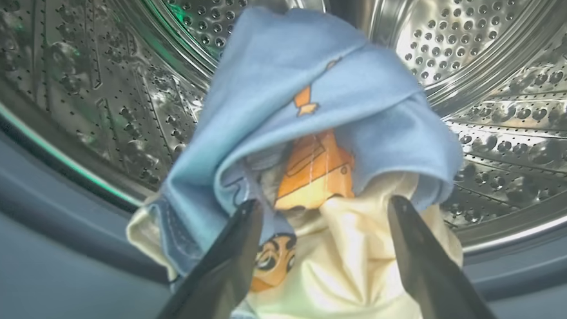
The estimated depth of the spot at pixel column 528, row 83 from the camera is 29.2 cm.
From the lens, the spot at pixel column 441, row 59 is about 33.4 cm away.
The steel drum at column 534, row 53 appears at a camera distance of 28.8 cm.
